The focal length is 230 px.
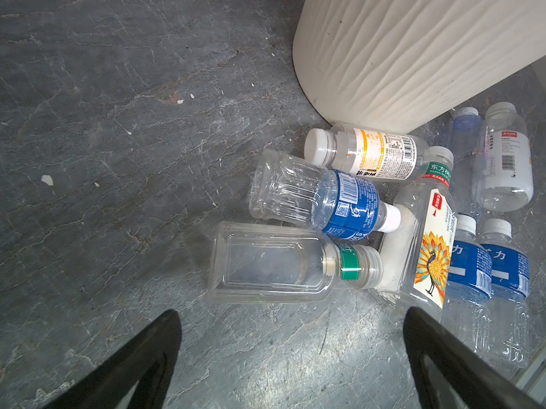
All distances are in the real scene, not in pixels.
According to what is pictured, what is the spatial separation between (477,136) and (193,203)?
0.402 metres

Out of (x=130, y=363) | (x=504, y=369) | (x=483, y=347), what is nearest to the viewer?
(x=130, y=363)

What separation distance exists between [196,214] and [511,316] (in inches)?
13.93

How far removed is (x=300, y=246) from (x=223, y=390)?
0.441 feet

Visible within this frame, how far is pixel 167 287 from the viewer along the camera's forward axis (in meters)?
0.213

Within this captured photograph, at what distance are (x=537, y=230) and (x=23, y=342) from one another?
68.2 cm

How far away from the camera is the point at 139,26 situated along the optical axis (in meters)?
0.259

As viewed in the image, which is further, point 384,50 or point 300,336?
point 300,336

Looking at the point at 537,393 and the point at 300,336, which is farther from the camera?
the point at 537,393

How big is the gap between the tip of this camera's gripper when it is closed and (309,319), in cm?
15.8

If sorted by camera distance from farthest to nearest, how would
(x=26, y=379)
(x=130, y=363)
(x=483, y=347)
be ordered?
1. (x=483, y=347)
2. (x=26, y=379)
3. (x=130, y=363)

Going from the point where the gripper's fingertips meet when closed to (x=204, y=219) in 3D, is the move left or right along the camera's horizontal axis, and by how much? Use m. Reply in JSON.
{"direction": "left", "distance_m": 0.074}

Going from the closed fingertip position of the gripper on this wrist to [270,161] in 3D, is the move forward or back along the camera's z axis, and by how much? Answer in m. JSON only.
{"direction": "forward", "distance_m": 0.101}

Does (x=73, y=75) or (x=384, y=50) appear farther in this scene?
(x=73, y=75)

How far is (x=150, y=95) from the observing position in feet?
0.808

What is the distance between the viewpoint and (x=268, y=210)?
0.201m

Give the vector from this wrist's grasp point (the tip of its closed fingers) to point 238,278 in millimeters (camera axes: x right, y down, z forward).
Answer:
(-32, 3, 75)

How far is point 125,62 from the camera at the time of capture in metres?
0.247

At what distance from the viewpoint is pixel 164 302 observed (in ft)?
0.692

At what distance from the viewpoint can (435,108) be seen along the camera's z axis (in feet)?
0.756

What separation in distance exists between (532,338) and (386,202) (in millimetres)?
296

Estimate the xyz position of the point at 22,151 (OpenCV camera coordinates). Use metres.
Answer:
(-0.208, -0.042, 0.209)

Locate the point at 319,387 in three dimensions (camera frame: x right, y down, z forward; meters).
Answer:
(0.046, 0.166, 0.226)

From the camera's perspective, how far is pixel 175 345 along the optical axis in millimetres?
100

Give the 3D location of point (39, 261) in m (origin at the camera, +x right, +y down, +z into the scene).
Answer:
(-0.180, 0.041, 0.197)

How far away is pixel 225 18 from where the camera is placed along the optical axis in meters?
0.292

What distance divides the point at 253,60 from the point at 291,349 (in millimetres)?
313
